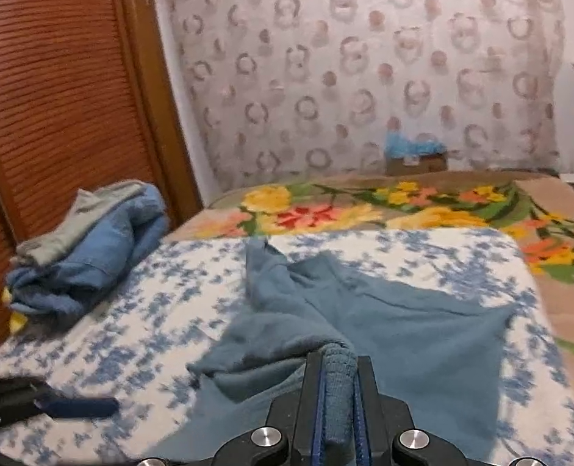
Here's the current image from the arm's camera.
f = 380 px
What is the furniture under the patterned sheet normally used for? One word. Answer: Sleeping
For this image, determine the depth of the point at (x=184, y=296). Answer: 44.8cm.
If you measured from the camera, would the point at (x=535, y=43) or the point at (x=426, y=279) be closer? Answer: The point at (x=426, y=279).
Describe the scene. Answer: A black gripper is holding a blue-grey piece of fabric over a bed or similar surface covered in a white cloth with a blue floral pattern. A pile of folded blue and beige fabric sits on the left, and a colourful flowered cloth lies behind. In the background are a pale curtain with a circle pattern and a brown slatted wooden panel.
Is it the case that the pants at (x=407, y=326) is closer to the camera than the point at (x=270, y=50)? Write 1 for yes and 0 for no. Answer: 1
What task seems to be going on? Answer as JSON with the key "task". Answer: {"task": "folding a garment"}
